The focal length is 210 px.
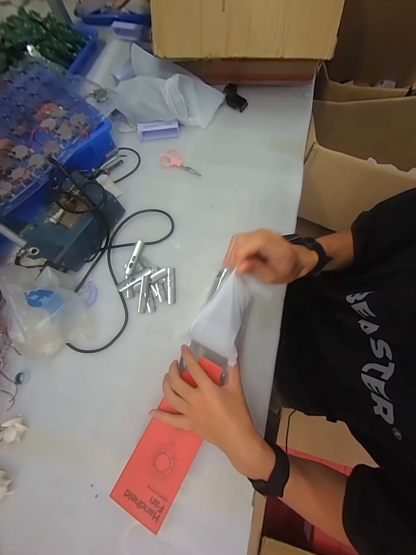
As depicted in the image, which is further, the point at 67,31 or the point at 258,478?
the point at 67,31

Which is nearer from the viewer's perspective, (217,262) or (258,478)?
(258,478)

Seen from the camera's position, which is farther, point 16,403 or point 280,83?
point 280,83

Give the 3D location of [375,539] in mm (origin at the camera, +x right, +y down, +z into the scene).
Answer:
(201, 314, 248)

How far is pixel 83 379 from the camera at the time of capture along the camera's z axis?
1.325ft

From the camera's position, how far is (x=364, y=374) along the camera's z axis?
0.263m

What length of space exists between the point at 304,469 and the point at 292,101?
794mm

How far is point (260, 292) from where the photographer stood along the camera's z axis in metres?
0.277

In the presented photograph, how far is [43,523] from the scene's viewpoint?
13.86 inches

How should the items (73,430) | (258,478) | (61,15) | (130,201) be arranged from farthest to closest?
(61,15) → (130,201) → (73,430) → (258,478)

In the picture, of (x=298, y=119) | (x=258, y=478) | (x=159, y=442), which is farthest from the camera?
(x=298, y=119)

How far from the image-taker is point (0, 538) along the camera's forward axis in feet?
1.133

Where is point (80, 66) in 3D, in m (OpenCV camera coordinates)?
(-0.383, -0.638, 0.624)

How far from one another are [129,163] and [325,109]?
58.2 centimetres

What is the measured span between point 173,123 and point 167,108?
0.103 ft

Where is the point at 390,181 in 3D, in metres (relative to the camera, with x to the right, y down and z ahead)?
(0.399, -0.210, 0.451)

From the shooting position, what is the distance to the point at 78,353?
41.3cm

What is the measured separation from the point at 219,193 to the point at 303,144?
0.260 metres

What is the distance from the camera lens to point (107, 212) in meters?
0.439

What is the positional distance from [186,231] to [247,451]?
1.317 ft

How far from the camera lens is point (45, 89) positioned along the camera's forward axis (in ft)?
1.579

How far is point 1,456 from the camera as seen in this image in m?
0.375

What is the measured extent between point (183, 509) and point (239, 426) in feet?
0.746
